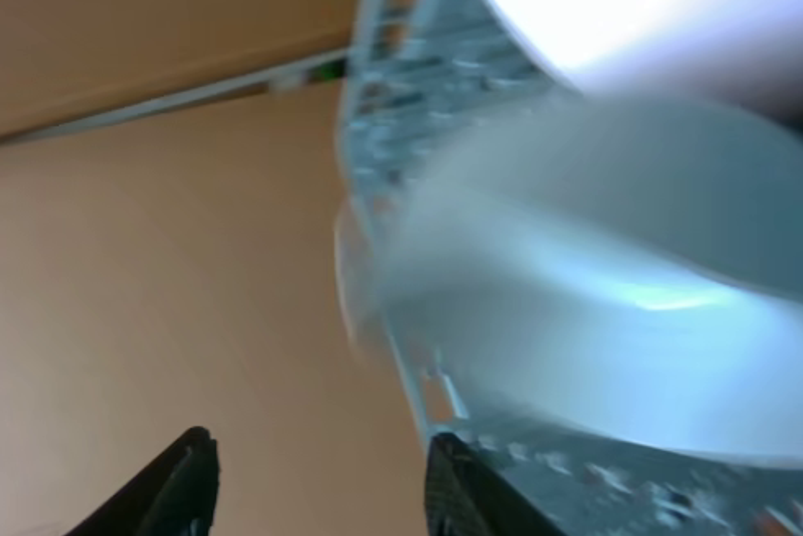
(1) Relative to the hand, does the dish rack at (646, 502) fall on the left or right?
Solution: right
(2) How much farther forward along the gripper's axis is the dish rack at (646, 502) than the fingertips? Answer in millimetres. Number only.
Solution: 143
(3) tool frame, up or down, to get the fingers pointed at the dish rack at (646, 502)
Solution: down
